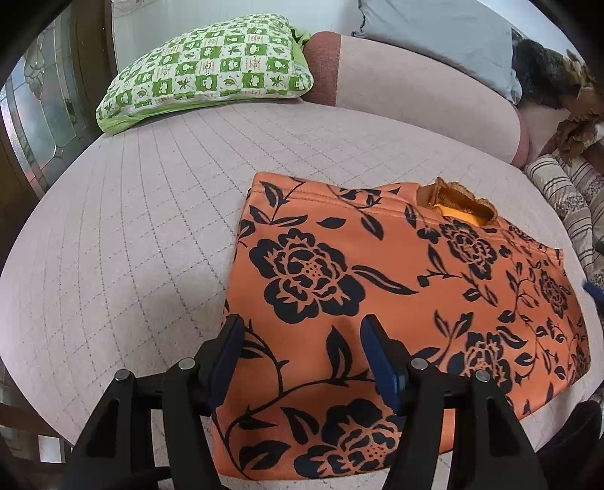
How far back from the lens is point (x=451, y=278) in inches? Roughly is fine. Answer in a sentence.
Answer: The camera depth at point (x=451, y=278) is 6 inches.
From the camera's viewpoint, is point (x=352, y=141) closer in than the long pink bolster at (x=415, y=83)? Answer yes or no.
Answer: yes
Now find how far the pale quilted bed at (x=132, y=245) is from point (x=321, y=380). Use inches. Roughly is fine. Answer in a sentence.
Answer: The straight-line distance between point (x=321, y=380) and the pale quilted bed at (x=132, y=245) is 8 inches.
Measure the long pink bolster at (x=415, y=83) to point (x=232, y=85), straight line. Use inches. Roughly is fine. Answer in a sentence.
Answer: In the real scene, the long pink bolster at (x=415, y=83) and point (x=232, y=85) are separated by 18 inches, point to point.
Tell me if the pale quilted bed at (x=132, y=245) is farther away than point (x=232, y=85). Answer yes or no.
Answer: no
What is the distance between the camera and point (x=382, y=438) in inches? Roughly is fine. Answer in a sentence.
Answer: Point (x=382, y=438) appears at a camera distance of 4 inches.
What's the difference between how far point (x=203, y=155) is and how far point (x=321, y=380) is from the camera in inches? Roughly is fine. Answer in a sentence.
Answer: Point (x=203, y=155) is more remote from the camera than point (x=321, y=380) by 7 inches.
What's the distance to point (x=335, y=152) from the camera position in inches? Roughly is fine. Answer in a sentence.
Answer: The camera sees point (x=335, y=152) at a depth of 12 inches.
